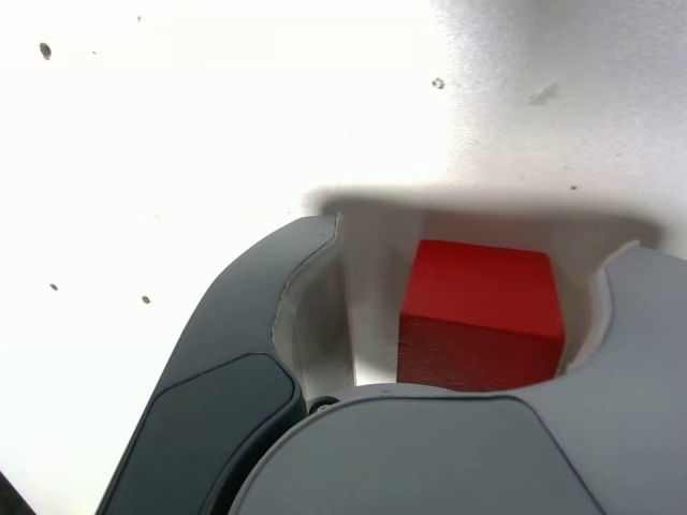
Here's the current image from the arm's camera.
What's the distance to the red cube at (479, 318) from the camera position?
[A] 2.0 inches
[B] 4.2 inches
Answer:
[B]
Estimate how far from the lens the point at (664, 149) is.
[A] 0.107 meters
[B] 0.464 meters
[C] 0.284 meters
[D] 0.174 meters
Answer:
[A]
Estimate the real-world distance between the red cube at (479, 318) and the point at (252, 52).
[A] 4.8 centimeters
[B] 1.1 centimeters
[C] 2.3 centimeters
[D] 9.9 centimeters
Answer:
[D]
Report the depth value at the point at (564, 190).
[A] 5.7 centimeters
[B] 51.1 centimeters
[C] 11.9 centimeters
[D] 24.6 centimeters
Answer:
[C]
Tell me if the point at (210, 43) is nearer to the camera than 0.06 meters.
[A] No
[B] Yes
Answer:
[A]
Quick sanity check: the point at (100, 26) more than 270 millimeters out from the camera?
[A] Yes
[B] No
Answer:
[B]
